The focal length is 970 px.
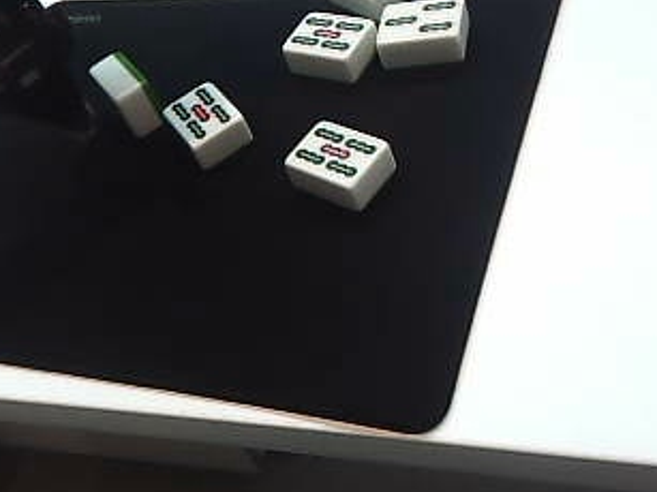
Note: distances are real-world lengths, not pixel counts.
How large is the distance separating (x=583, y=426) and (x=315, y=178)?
173 millimetres

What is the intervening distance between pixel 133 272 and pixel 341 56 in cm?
16.0

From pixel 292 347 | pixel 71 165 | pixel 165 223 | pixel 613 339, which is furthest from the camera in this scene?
pixel 71 165

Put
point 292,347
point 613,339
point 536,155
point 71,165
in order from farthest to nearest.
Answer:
1. point 71,165
2. point 536,155
3. point 292,347
4. point 613,339

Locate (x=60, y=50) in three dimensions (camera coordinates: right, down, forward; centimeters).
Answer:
(-13.2, -9.7, 47.3)

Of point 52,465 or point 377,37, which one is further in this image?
point 52,465

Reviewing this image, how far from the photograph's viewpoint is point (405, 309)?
1.416 ft

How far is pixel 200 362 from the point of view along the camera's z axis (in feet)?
1.459

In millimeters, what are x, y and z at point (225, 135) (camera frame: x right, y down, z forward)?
(-55, -59, 516)

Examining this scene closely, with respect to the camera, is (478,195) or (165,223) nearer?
(478,195)

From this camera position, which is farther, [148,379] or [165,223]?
[165,223]

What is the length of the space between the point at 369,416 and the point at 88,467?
1.047 metres

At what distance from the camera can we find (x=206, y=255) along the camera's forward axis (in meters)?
0.486

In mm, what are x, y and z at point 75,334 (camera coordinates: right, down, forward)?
(-126, 44, 478)

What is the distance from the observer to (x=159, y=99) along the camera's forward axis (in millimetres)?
573

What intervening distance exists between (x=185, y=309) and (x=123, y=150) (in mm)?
135

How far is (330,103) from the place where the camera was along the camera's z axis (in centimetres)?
53.4

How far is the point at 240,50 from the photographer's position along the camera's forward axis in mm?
588

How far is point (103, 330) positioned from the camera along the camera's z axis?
47.4cm

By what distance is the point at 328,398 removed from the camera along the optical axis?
41.4 cm

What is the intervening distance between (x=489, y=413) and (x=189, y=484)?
97.6 centimetres

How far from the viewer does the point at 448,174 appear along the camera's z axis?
0.476 metres
